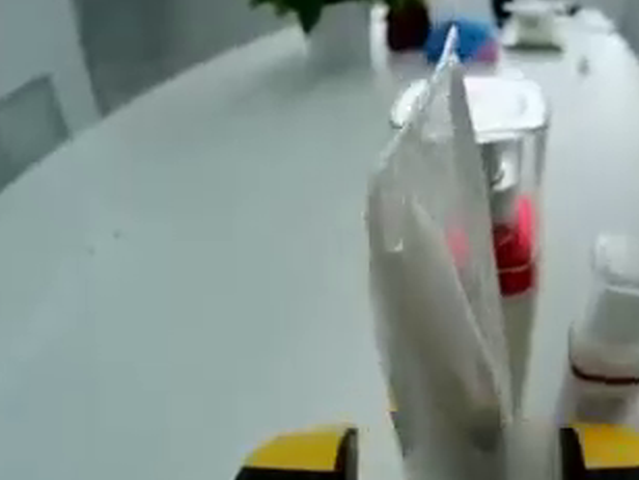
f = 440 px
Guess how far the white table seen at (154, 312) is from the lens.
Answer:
13.0in
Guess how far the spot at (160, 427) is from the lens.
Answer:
9.5in
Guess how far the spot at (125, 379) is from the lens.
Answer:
11.0in
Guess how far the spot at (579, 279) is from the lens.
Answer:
10.1in
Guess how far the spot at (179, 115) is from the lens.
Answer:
30.8in
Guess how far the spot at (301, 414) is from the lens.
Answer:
9.0in
